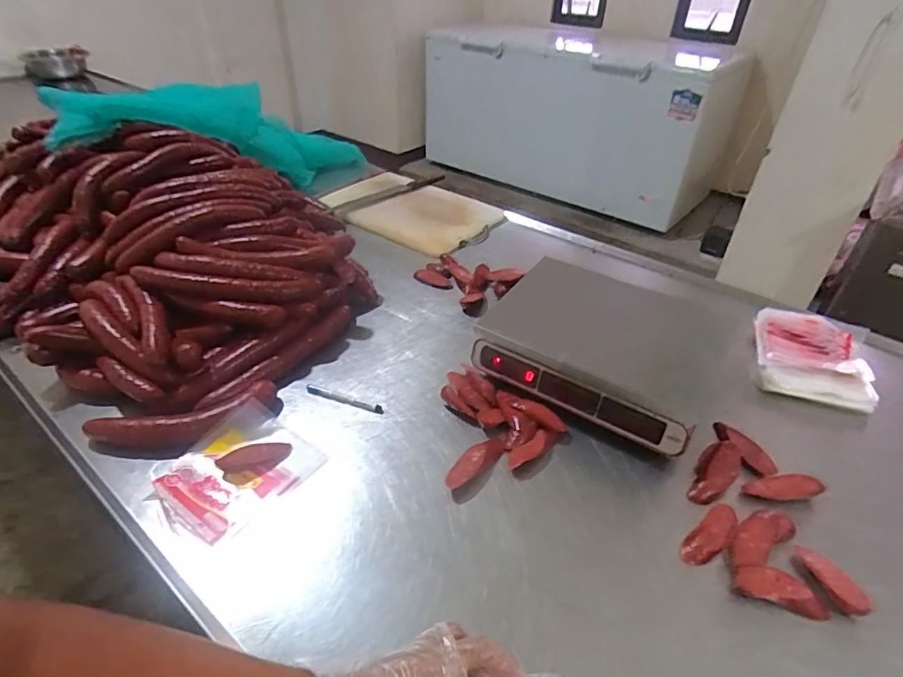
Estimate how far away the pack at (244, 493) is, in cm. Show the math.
Edge pixels: (164, 523), (314, 446)
True size ≈ 23.4 cm
Size in pixels = √((314 - 164)² + (523 - 446)²) = 169 px
Focal length ≈ 510 px
Depth = focal length · true size / size in pixels = 510 · 23.4 / 169 = 70.6 cm
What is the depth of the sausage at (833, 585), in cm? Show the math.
Edge pixels: (797, 547), (866, 615)
True size ≈ 11.4 cm
Size in pixels = √((866 - 797)² + (615 - 547)²) = 97 px
Depth = focal length · true size / size in pixels = 510 · 11.4 / 97 = 59.9 cm
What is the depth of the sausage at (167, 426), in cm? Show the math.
Edge pixels: (85, 435), (277, 391)
True size ≈ 29.3 cm
Size in pixels = √((277 - 85)² + (435 - 391)²) = 197 px
Depth = focal length · true size / size in pixels = 510 · 29.3 / 197 = 75.9 cm
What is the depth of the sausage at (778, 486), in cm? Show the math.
Edge pixels: (741, 490), (824, 484)
True size ≈ 11.5 cm
Size in pixels = √((824 - 741)² + (490 - 484)²) = 83 px
Depth = focal length · true size / size in pixels = 510 · 11.5 / 83 = 70.7 cm
